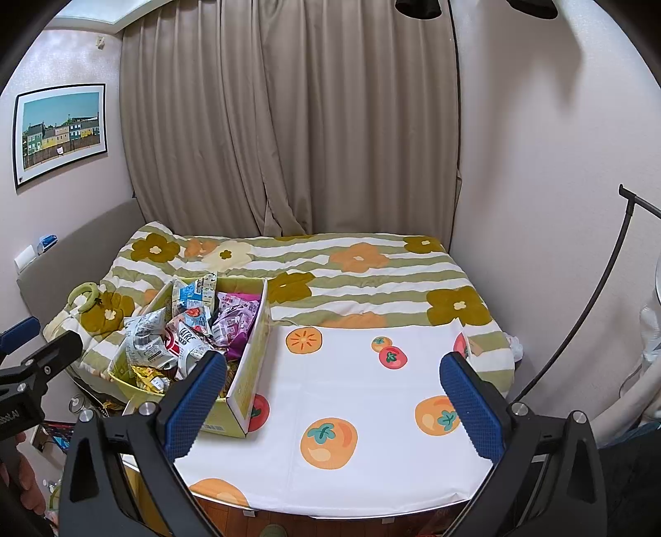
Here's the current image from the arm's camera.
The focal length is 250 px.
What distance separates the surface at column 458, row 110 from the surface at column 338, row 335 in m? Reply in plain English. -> Between the surface at column 458, row 110 and the surface at column 338, row 335, the distance is 1.360 m.
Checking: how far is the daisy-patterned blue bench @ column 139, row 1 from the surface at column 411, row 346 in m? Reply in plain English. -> I can't tell, because I don't see any daisy-patterned blue bench.
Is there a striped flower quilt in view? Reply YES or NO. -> YES.
